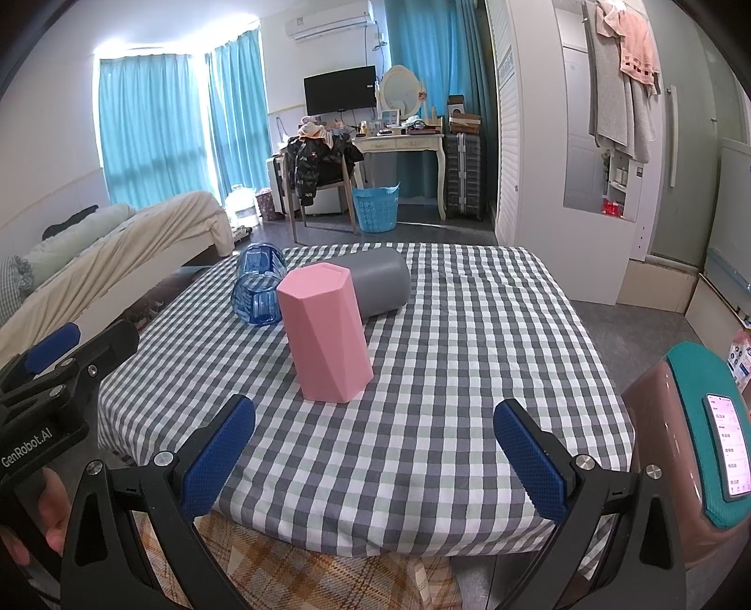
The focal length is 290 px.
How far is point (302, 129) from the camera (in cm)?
149.2
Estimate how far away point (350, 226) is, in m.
2.25
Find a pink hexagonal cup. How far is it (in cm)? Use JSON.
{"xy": [317, 297], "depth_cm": 17.9}
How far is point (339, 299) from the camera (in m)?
0.19
